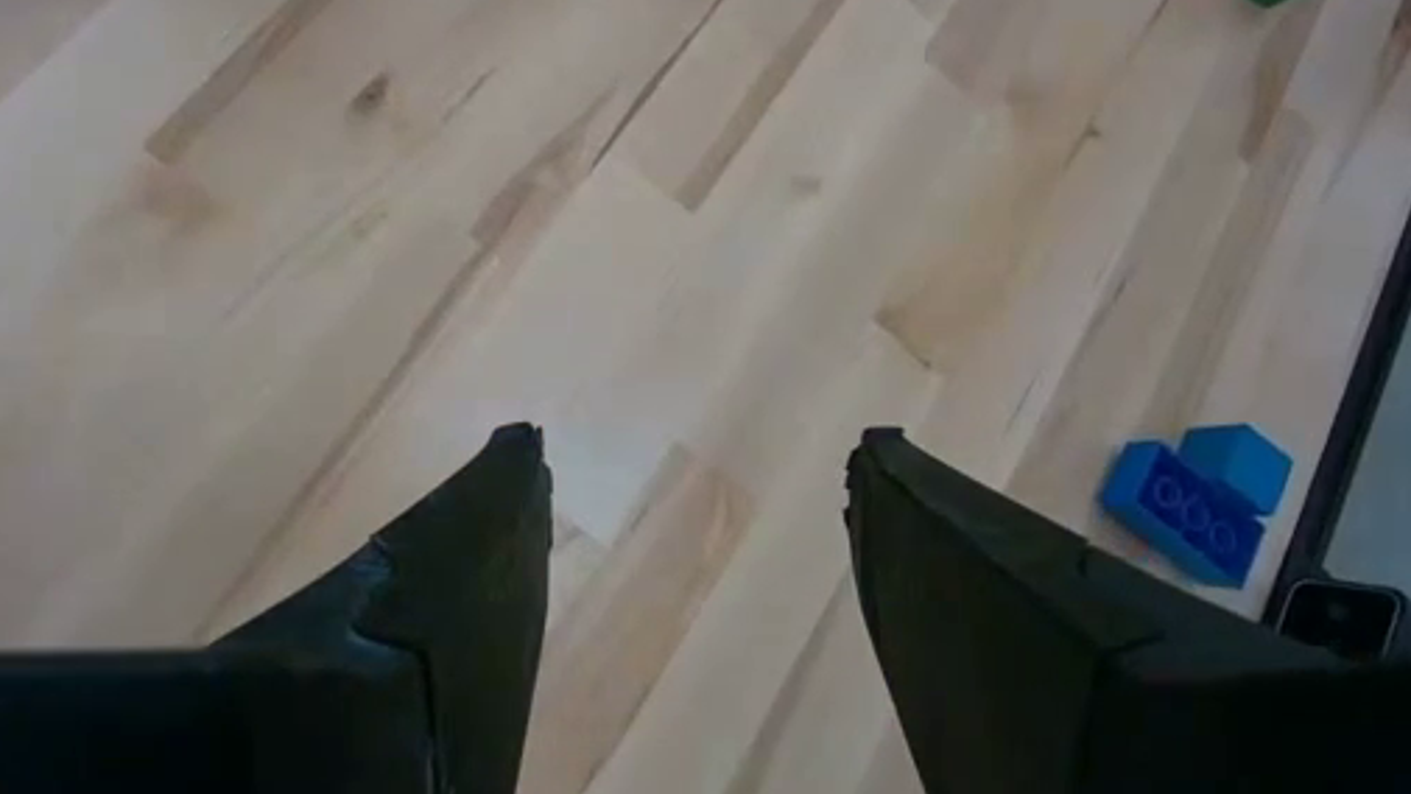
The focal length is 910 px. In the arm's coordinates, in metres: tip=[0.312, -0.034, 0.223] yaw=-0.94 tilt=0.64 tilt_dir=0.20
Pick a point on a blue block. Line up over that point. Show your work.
Blue block: at (1191, 518)
Going straight down, the gripper lands at: (460, 502)
Gap right in the picture ≈ 0.305 m
Gap up in the picture ≈ -0.008 m
Picture right, in the arm's axes = (cos(yaw), sin(yaw)) = (cos(-0.94), sin(-0.94)) = (0.590, -0.808)
Picture up, in the arm's axes = (-sin(yaw), cos(yaw)) = (0.808, 0.590)
Move = gap right × picture right + gap up × picture up = 0.305 × (0.590, -0.808) + (-0.008) × (0.808, 0.590) = (0.173, -0.251) m
New position = tip + move = (0.312, -0.034) + (0.173, -0.251) = (0.485, -0.285) m
Length of the move = √(0.173² + (-0.251)²) = 0.305 m
Lined up already (within 0.02 m)? 0.305 ≥ 0.02, so no
